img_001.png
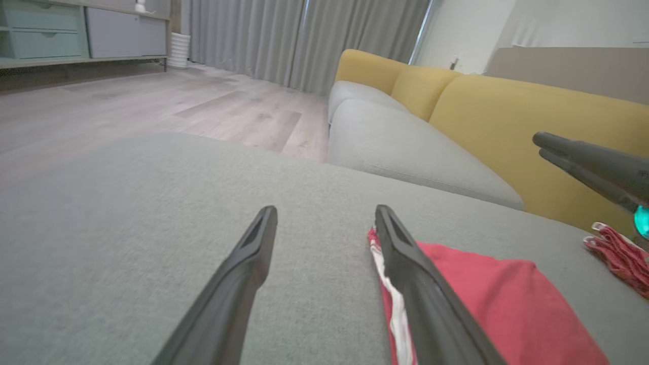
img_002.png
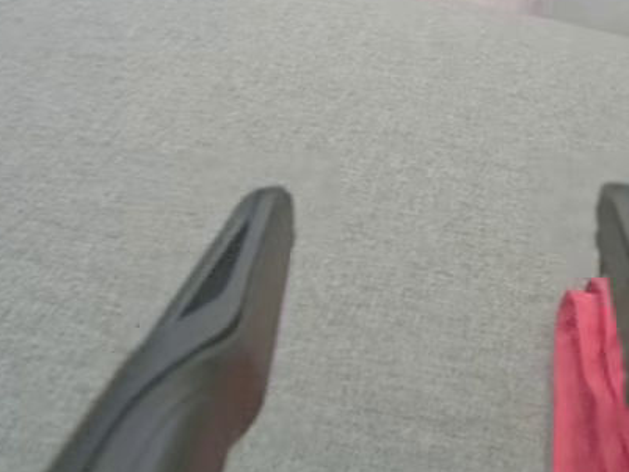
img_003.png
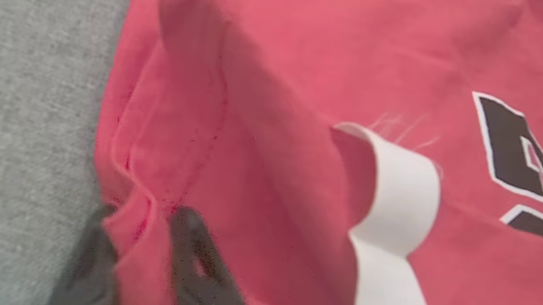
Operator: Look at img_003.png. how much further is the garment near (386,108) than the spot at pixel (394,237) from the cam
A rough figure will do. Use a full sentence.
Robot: With the spot at pixel (394,237) set to zero depth, the garment near (386,108) sits at 6 cm.
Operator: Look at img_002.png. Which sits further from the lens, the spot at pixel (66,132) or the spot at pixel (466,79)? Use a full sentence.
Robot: Measured from the camera, the farther of the spot at pixel (466,79) and the spot at pixel (66,132) is the spot at pixel (466,79).
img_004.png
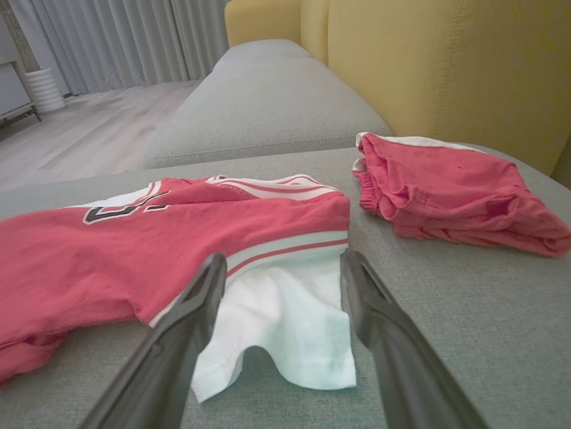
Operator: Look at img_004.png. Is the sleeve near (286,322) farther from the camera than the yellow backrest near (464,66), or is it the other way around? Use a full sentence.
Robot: Between the sleeve near (286,322) and the yellow backrest near (464,66), the more distant from the lens is the yellow backrest.
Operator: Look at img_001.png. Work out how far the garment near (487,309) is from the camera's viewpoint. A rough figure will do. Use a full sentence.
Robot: The distance between the lens and the garment near (487,309) is 21 cm.
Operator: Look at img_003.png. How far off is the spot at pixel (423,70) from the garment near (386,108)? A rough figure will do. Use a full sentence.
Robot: The distance from the garment near (386,108) to the spot at pixel (423,70) is 3 cm.
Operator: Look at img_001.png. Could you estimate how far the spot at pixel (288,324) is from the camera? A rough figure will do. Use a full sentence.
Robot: Relative to the camera, the spot at pixel (288,324) sits at a depth of 19 cm.
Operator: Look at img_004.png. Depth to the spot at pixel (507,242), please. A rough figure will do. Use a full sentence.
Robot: The camera depth at the spot at pixel (507,242) is 23 cm.
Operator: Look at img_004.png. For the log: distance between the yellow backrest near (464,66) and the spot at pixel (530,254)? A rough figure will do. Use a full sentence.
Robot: distance from the yellow backrest near (464,66) to the spot at pixel (530,254) is roughly 39 cm
